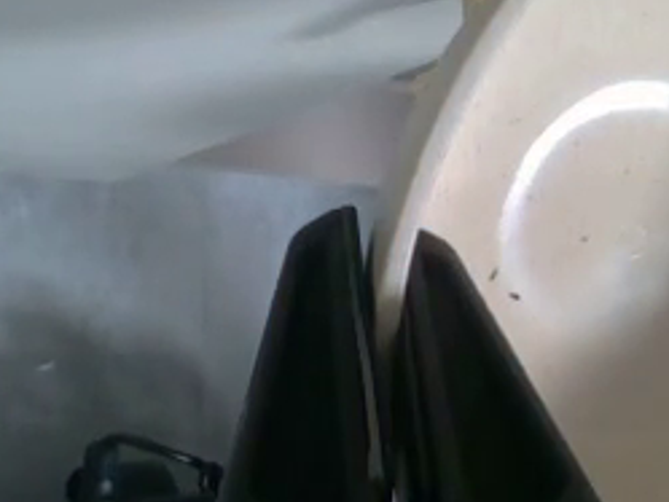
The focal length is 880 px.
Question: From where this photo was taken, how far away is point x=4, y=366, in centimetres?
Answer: about 72.6 centimetres

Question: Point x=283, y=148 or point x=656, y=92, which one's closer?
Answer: point x=656, y=92

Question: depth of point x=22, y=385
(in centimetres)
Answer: about 73.5 centimetres

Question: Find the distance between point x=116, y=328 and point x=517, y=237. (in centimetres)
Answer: about 65.7 centimetres

